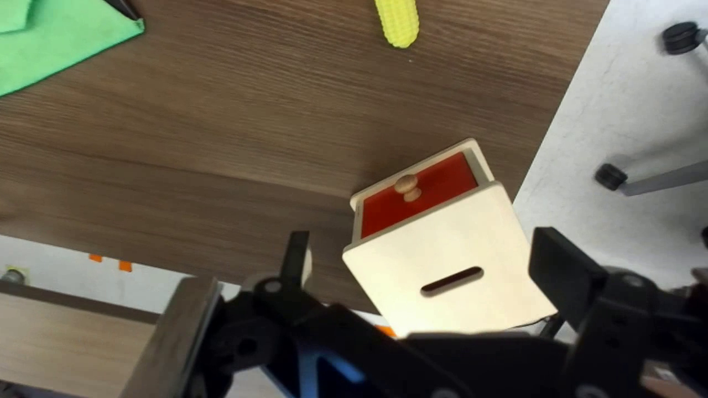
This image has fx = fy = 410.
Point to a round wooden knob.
<409, 188>
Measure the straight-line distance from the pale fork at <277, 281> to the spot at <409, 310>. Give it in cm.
no pale fork in this image
